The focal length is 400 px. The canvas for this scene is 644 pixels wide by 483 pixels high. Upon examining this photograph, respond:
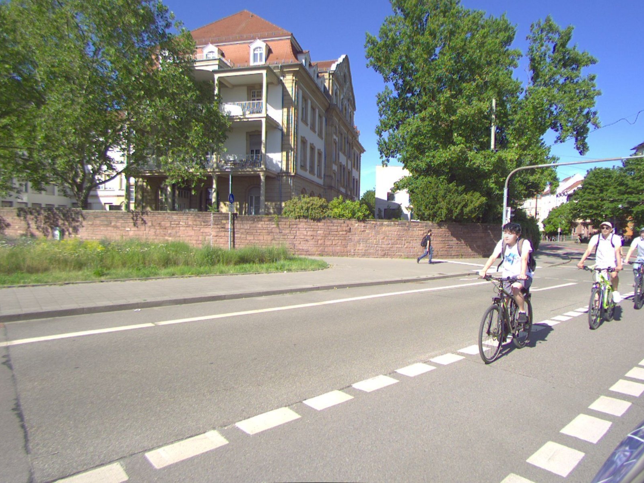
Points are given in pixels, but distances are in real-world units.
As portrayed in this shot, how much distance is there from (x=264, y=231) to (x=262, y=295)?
13.3m

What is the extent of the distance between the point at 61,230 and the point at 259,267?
18729 millimetres

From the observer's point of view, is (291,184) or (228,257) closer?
(228,257)

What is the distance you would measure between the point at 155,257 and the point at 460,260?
17622 millimetres

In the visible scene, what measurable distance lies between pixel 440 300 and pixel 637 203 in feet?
254

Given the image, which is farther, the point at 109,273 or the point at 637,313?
the point at 109,273

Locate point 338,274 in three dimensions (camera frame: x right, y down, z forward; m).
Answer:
(0.60, 1.12, 14.20)

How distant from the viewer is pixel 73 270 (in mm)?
11572

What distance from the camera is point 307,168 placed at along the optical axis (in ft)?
129

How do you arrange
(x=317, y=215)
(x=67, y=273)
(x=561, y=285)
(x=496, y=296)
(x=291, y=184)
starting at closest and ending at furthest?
1. (x=496, y=296)
2. (x=67, y=273)
3. (x=561, y=285)
4. (x=317, y=215)
5. (x=291, y=184)

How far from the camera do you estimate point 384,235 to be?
2425 centimetres

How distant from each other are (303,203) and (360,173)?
4852 centimetres

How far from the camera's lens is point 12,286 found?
30.0 feet

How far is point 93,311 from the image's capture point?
7.79 meters

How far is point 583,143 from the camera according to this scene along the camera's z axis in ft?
78.1

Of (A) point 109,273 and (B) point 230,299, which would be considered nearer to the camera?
(B) point 230,299

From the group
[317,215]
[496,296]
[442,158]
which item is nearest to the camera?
[496,296]

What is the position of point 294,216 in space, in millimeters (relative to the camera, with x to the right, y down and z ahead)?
(-1623, -1398, 23255)

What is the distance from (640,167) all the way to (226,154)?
69.3 metres

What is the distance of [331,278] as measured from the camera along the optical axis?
1310cm

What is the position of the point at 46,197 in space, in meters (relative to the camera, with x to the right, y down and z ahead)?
(-45.00, -6.91, 65.12)

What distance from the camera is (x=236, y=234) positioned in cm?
2326

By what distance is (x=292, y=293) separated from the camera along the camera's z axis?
10663 mm
